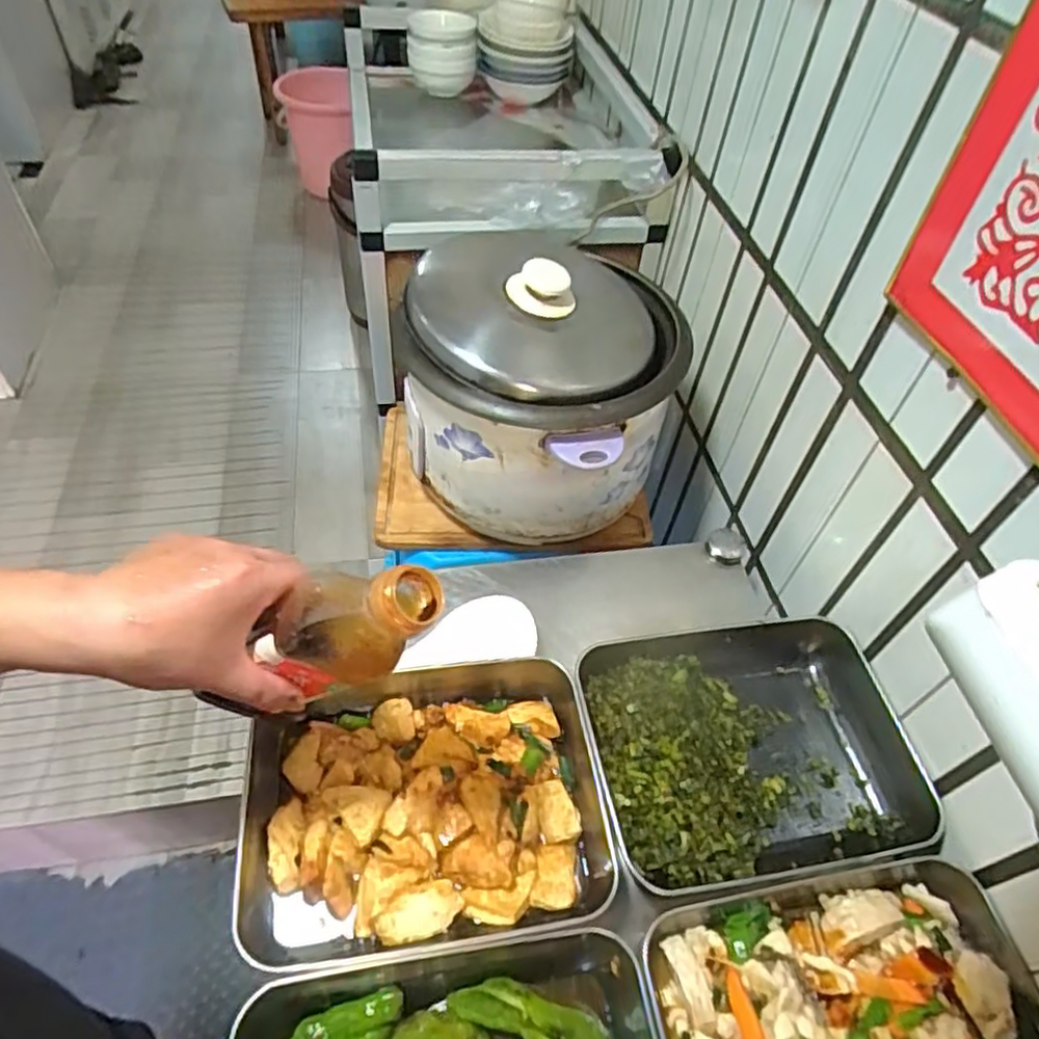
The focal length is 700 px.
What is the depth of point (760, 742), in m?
0.554
